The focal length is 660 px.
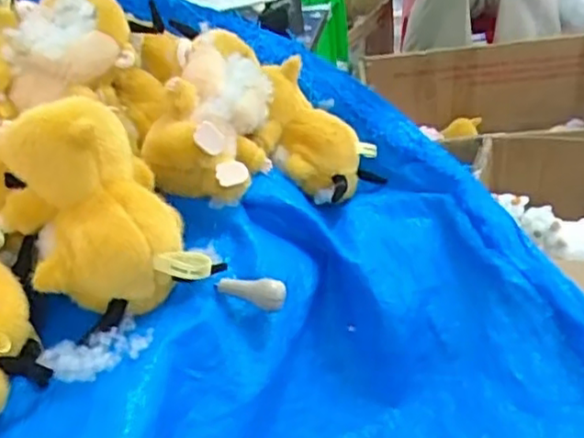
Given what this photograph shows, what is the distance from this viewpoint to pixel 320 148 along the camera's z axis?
1.939 ft

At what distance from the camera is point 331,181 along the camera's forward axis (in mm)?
593

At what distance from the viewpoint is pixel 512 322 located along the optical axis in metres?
0.553

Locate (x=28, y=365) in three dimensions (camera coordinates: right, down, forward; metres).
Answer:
(-0.150, 0.083, 0.376)

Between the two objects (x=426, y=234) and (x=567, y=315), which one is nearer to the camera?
(x=567, y=315)

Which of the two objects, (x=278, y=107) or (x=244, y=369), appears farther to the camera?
(x=278, y=107)

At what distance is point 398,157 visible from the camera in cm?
63.2

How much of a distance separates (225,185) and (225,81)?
86 millimetres

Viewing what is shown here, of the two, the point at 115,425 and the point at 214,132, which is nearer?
the point at 115,425

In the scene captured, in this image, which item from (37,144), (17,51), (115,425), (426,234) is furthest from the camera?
(426,234)

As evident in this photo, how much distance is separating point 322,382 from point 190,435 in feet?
0.595

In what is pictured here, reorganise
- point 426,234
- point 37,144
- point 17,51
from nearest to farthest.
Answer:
point 37,144
point 17,51
point 426,234

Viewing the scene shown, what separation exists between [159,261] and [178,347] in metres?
0.055

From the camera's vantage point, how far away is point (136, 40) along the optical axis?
582 millimetres

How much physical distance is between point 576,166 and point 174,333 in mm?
878

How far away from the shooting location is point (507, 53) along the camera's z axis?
1.465 m

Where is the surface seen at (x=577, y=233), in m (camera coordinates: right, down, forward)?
(0.442, 0.023, 1.030)

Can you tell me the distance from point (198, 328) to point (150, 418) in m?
0.073

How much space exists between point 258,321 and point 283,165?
0.179 meters

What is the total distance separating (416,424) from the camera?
21.48 inches

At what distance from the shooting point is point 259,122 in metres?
0.564

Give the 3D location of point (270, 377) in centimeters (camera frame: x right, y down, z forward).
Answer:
(-1.5, 10.9, 45.6)

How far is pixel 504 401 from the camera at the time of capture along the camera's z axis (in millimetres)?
522
